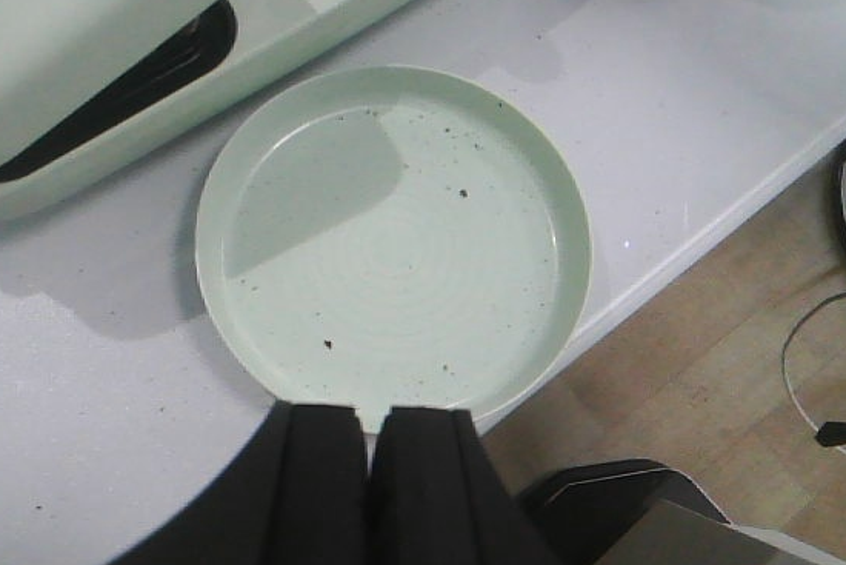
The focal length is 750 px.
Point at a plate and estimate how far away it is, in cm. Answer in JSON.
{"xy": [394, 239], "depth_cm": 36.5}
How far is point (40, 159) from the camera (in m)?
0.310
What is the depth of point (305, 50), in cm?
35.5
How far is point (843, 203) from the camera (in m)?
1.282
